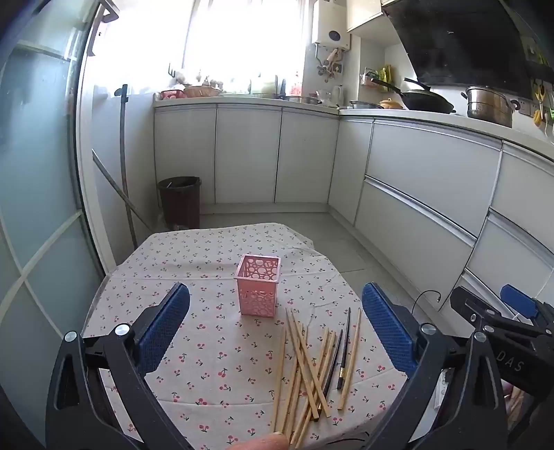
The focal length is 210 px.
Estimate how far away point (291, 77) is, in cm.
158.4
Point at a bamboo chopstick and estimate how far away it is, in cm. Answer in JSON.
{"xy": [356, 336], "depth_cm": 35.5}
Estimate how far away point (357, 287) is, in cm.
87.7
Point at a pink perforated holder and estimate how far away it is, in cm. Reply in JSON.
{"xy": [251, 299], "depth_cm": 38.0}
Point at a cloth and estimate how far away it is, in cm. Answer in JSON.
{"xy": [212, 381], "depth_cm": 25.9}
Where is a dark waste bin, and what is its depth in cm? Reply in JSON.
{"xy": [179, 192], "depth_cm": 101.7}
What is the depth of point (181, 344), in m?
0.31
